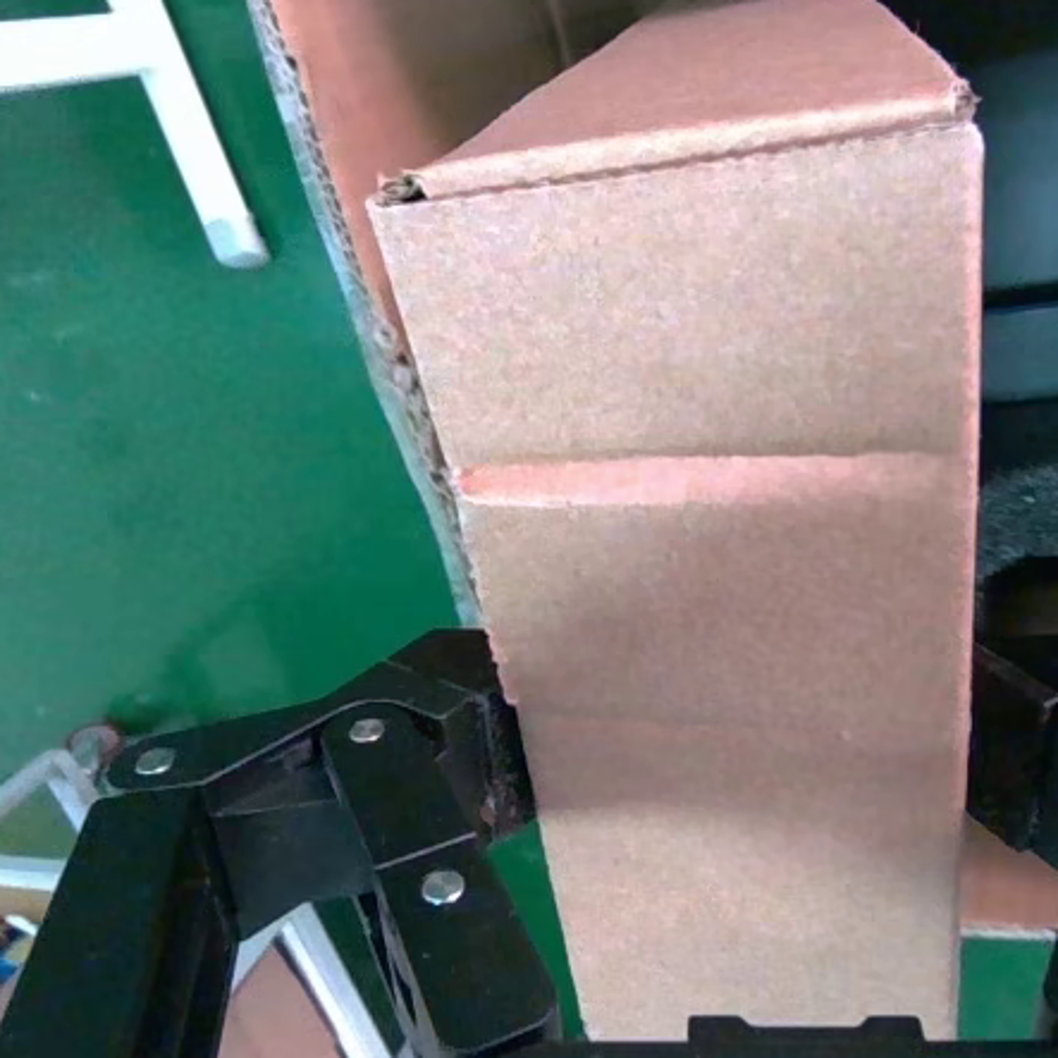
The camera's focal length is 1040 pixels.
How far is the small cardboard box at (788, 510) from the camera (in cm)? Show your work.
Actual size ≈ 5.7 cm
Edge pixels: (457, 513), (978, 509)
Size in pixels = sqrt((978 - 457)^2 + (513 - 509)^2) = 521 px
Depth = focal length * actual size / size in pixels = 1040 * 5.7 / 521 = 11.4 cm
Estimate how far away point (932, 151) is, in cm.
9.1
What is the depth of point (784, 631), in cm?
11.9
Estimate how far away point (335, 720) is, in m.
0.123
